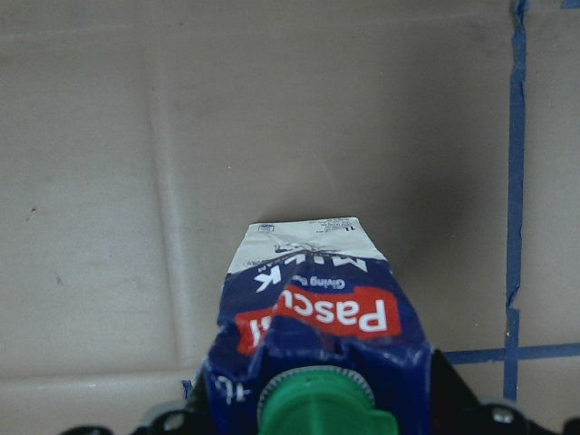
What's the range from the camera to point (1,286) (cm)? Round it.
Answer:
30 centimeters.
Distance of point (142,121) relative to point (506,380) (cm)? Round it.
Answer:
31 centimeters.
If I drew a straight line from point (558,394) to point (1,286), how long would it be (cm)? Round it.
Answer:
41 centimeters.
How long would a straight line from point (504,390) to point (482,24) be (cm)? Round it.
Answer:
25 centimeters.
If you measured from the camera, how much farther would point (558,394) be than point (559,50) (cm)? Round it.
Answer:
4 centimeters.
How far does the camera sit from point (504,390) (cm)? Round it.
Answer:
31 centimeters.
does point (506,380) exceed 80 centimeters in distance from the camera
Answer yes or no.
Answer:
No.
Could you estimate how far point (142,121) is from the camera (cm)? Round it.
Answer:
28 centimeters.
